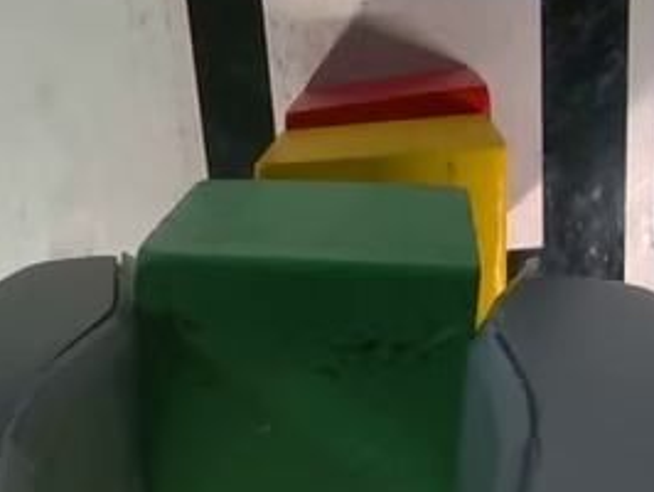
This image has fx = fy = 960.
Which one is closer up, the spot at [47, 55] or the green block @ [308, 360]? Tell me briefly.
The closer one is the green block @ [308, 360].
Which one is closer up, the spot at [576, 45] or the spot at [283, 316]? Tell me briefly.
The closer one is the spot at [283, 316].
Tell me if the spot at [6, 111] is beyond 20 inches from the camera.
No.
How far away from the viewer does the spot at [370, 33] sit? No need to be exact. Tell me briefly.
Maybe 9 inches.
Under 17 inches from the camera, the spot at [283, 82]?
Yes.
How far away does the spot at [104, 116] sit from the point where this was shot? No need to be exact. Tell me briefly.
Roughly 10 inches from the viewpoint.
